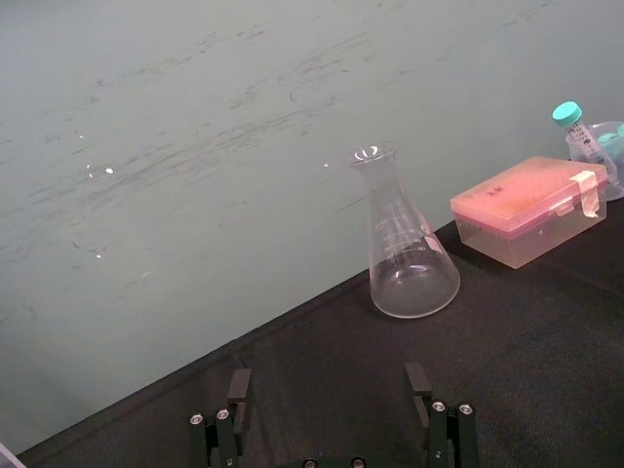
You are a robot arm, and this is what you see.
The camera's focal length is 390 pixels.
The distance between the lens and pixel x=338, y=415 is 0.276 meters.
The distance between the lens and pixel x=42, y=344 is 0.578 meters.
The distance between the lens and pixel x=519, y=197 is 0.338 meters.
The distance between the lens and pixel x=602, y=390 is 0.212 meters.
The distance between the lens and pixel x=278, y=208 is 0.618 meters.
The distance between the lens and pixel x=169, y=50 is 0.515 meters.
